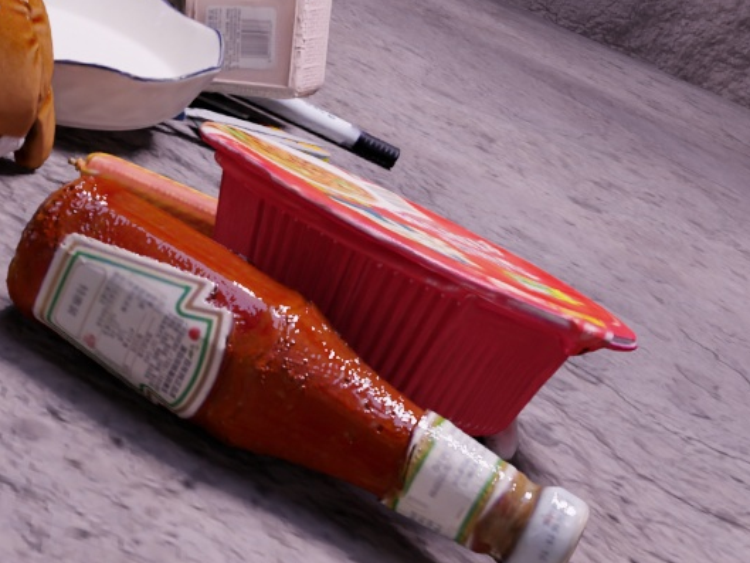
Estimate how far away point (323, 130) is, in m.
0.920
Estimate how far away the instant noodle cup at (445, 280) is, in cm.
53.3
